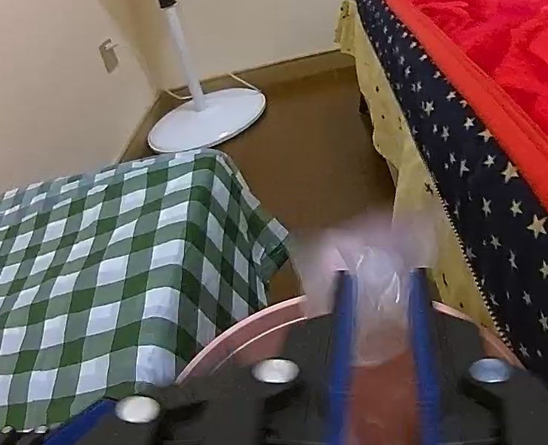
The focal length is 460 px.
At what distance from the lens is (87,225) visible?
0.50m

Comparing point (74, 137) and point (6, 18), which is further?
point (74, 137)

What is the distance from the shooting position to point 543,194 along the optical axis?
0.18m

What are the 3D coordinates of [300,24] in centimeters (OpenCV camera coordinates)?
(6.8, -65.6, 141.5)

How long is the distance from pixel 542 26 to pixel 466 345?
29.7cm

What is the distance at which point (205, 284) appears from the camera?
407 mm

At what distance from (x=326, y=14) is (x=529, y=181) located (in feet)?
4.51

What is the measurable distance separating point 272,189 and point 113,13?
2.577ft

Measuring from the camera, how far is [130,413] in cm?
7.7

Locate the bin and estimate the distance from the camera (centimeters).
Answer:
(233, 342), 32.6 centimeters

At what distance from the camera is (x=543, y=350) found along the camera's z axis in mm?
189

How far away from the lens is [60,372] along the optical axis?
33.1 cm

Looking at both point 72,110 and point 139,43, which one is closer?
point 72,110

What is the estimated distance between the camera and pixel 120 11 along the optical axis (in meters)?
1.31

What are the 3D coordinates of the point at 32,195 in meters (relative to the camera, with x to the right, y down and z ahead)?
(-0.351, -0.029, 0.586)

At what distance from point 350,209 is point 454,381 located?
89.1 centimetres

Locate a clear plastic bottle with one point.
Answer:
(380, 290)

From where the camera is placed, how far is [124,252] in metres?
0.42

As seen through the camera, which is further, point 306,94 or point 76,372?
point 306,94
